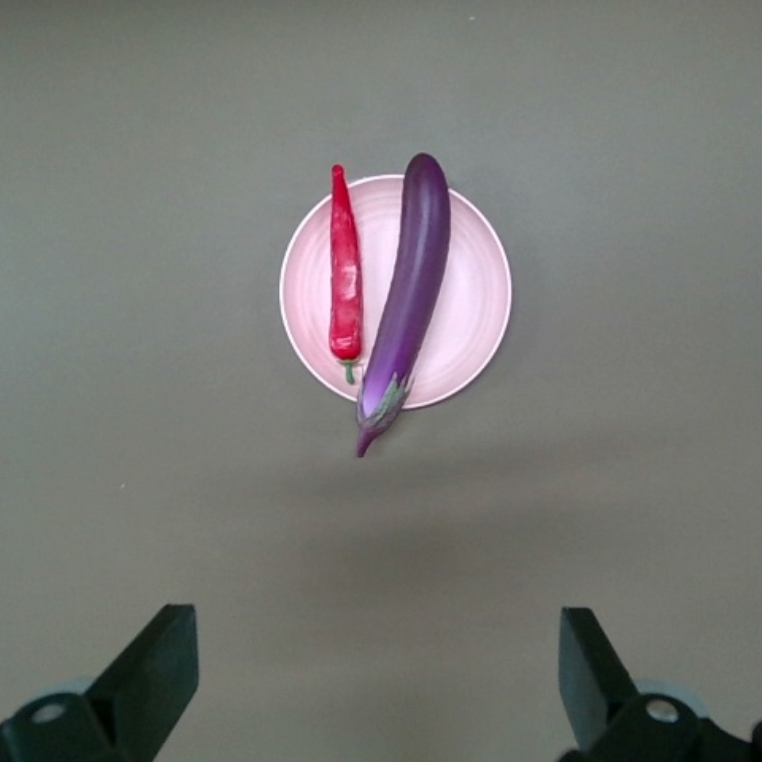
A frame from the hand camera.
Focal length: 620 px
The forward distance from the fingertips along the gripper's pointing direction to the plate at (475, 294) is 15.0 in.
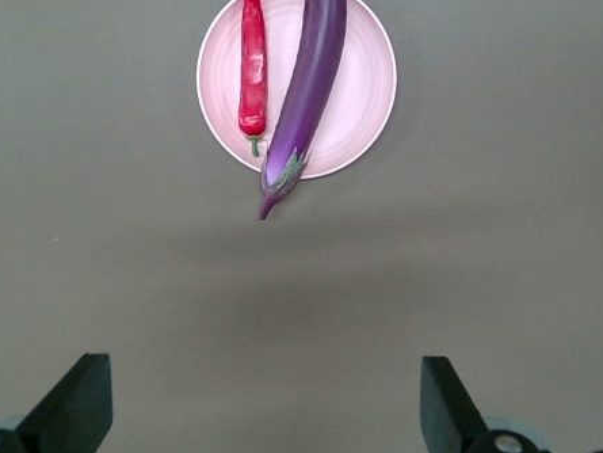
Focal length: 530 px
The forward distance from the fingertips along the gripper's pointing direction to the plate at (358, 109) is 14.8 in.
